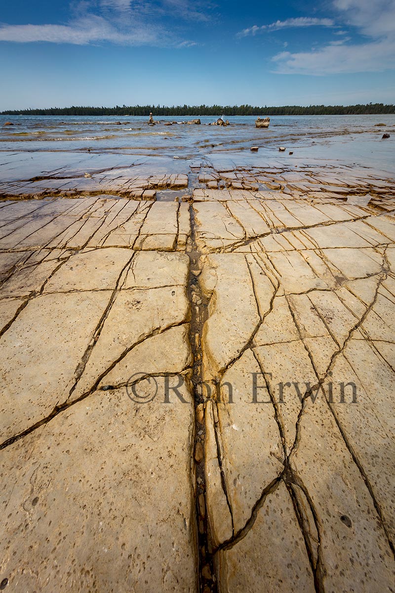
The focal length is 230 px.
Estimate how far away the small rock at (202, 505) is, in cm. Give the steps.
Opposite edges: (201, 493), (203, 518)
True size ≈ 11.7 cm
Apparent size = sqrt((203 - 201)^2 + (518 - 493)^2) = 25 px
Distance from the camera = focal length * true size / apparent size = 230 * 11.7 / 25 = 107.6 cm
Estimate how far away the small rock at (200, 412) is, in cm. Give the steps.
Opposite edges: (201, 402), (200, 423)
True size ≈ 12.9 cm
Apparent size = sqrt((201 - 200)^2 + (423 - 402)^2) = 21 px
Distance from the camera = focal length * true size / apparent size = 230 * 12.9 / 21 = 141.3 cm
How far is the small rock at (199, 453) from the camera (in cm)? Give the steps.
Opposite edges: (199, 442), (198, 463)
True size ≈ 11.5 cm
Apparent size = sqrt((199 - 198)^2 + (463 - 442)^2) = 21 px
Distance from the camera = focal length * true size / apparent size = 230 * 11.5 / 21 = 126.0 cm
